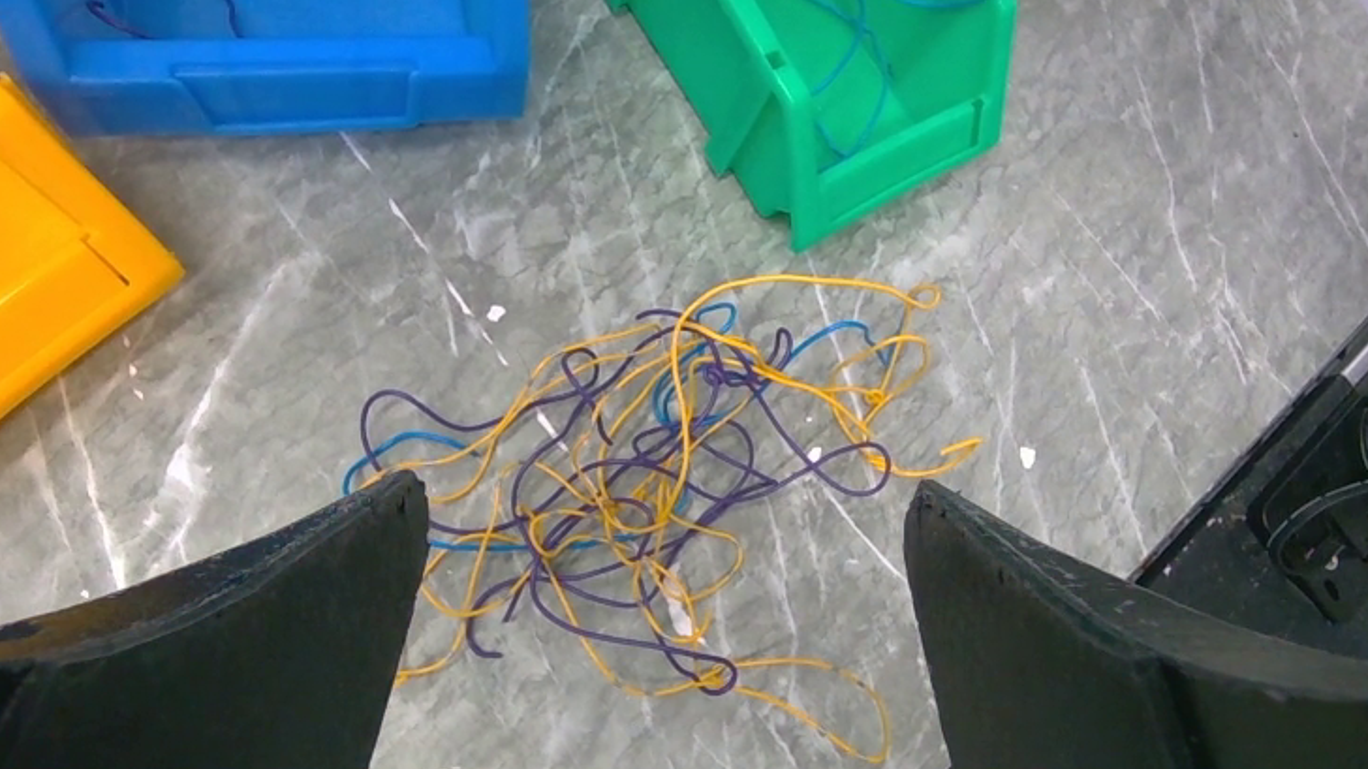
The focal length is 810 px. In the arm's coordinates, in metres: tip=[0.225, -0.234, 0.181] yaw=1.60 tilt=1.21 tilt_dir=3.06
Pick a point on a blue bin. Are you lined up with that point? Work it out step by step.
Blue bin: at (94, 10)
Going straight down, the gripper lands at: (554, 570)
Gap right in the picture: about -0.168 m
Gap up in the picture: about 0.169 m
Picture right, in the arm's axes = (cos(yaw), sin(yaw)) = (cos(1.60), sin(1.60)) = (-0.029, 1.000)
Picture up, in the arm's axes = (-sin(yaw), cos(yaw)) = (-1.000, -0.029)
Move = gap right * picture right + gap up * picture up = -0.168 * (-0.029, 1.000) + 0.169 * (-1.000, -0.029) = (-0.164, -0.173) m
New position = tip + move = (0.225, -0.234) + (-0.164, -0.173) = (0.061, -0.407) m
Length of the move = sqrt((-0.164)^2 + (-0.173)^2) = 0.238 m
Lined up (within 0.02 m)? 0.238 >= 0.02, so no
